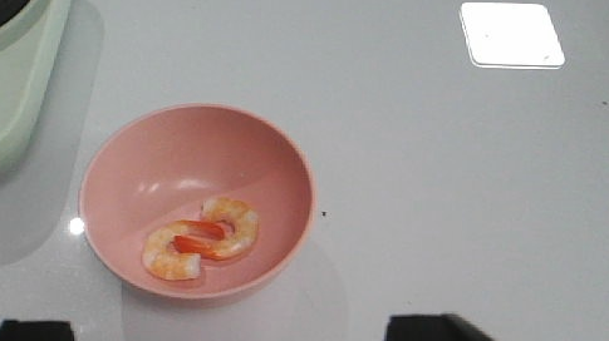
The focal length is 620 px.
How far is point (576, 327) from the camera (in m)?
0.37
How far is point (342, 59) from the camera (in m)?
0.50
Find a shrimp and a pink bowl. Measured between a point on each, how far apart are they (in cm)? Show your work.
Shrimp: at (222, 211), depth ~ 40.3 cm
Pink bowl: at (177, 157), depth ~ 40.6 cm
Difference in the image plane ~ 4.6 cm
Depth difference = 40.6 - 40.3 = 0.3 cm
Total distance = sqrt(difference in the image plane**2 + depth difference**2) = sqrt(4.6**2 + 0.3**2) = 4.6 cm
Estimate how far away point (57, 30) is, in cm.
45.3
